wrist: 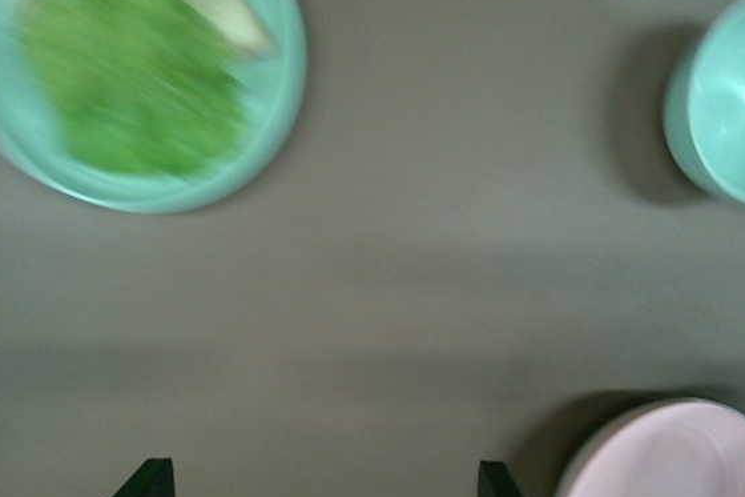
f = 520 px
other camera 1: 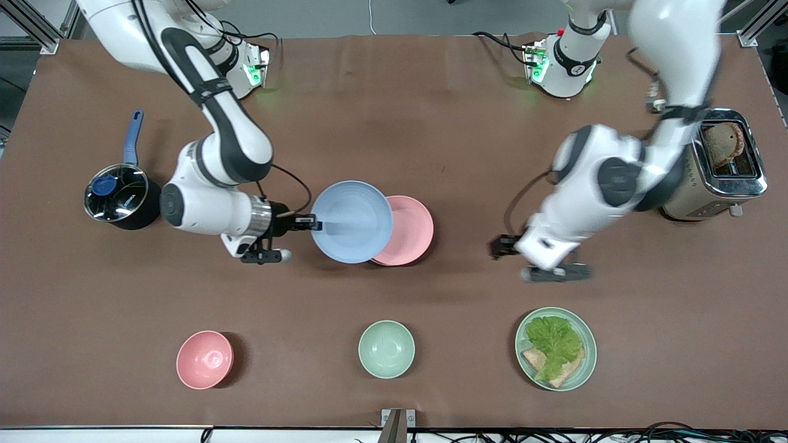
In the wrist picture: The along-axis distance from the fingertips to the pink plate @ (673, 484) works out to 0.223 m.
